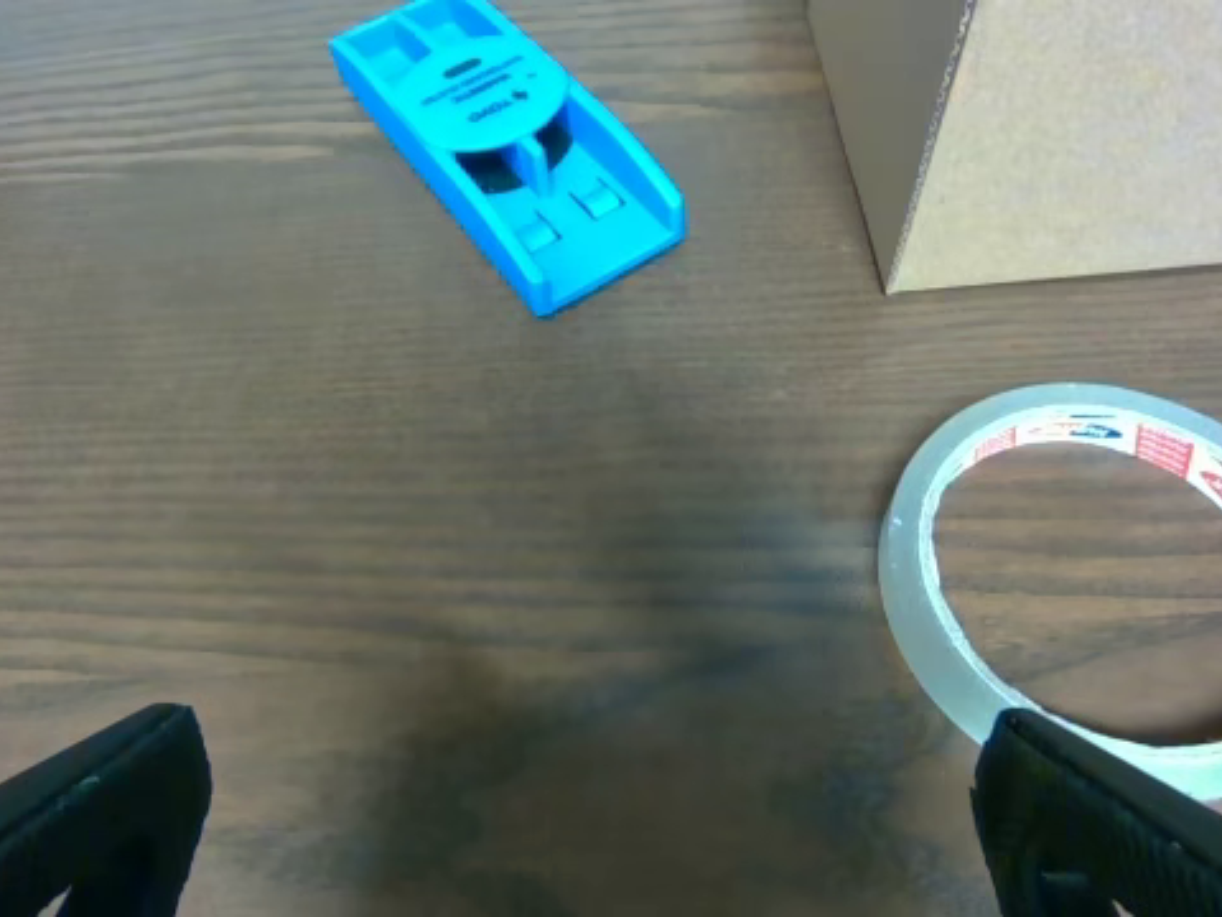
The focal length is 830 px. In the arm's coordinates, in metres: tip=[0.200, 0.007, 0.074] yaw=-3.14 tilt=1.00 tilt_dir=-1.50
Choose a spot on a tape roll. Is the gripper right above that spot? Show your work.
Tape roll: pixel (1123, 421)
Going straight down, the gripper lands at: (619, 840)
Error right in the picture ≈ 0.120 m
Error up in the picture ≈ 0.088 m
Picture right, in the arm's axes = (cos(yaw), sin(yaw)) = (cos(-3.14), sin(-3.14)) = (-1.000, -0.002)
Picture up, in the arm's axes = (-sin(yaw), cos(yaw)) = (0.002, -1.000)
Move = error right · picture right + error up · picture up = 0.120 · (-1.000, -0.002) + 0.088 · (0.002, -1.000) = (-0.120, -0.088) m
Goal = tip + move = (0.200, 0.007) + (-0.120, -0.088) = (0.080, -0.081) m
Distance to move = √((-0.120)² + (-0.088)²) = 0.149 m
Lined up (within 0.02 m)? 0.149 ≥ 0.02, so no
